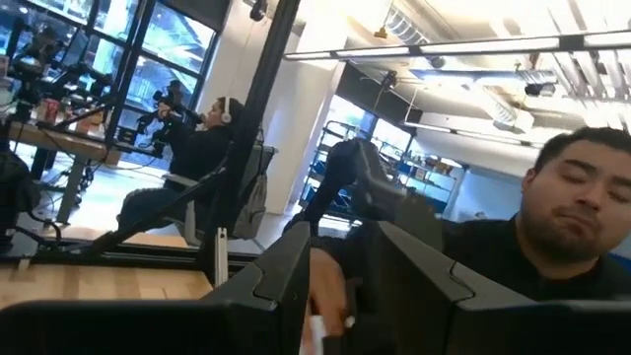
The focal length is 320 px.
Find the depth of the surface at 60,135. (in metres) Return JSON. Answer: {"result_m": 1.62}
Camera distance of the surface at 34,92 (metres)? Return JSON. Answer: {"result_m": 1.59}
More than 1 meter between the camera and the surface at 288,16? Return JSON. Answer: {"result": false}
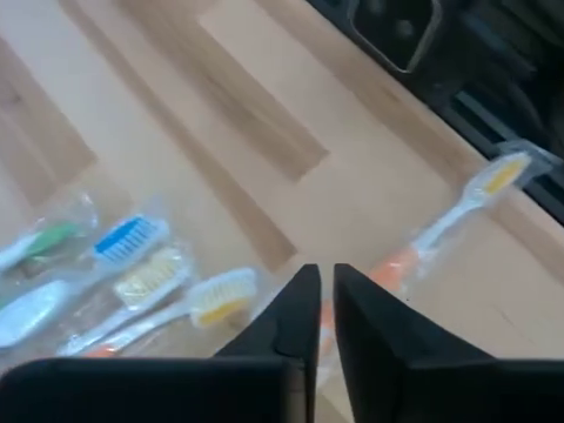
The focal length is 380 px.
Find the depth of the surface at 31,58. (in metres) Return JSON. Answer: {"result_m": 0.21}
Camera distance of the surface at 133,84 (metres)? Return JSON. Answer: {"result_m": 0.20}
More than 0.32 meters between the camera and the surface at 555,315? Return JSON. Answer: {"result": false}
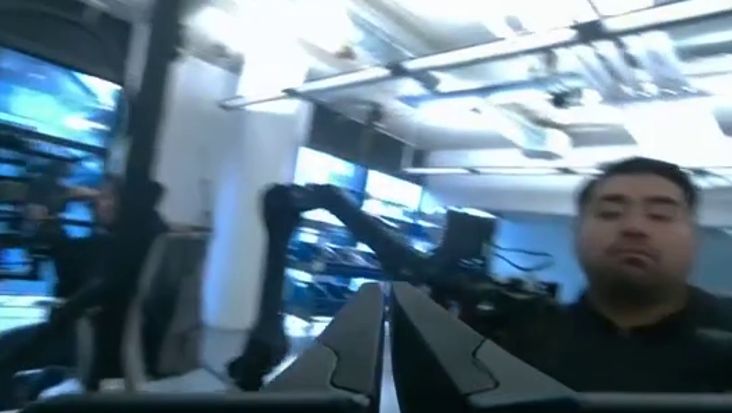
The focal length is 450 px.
Find the depth of the surface at 453,60. (in metres) Return JSON. Answer: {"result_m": 2.72}
Camera distance of the surface at 533,394 (metres)? Return JSON. Answer: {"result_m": 0.06}
More than 7 meters between the camera and the surface at 716,143? Return JSON. Answer: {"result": false}
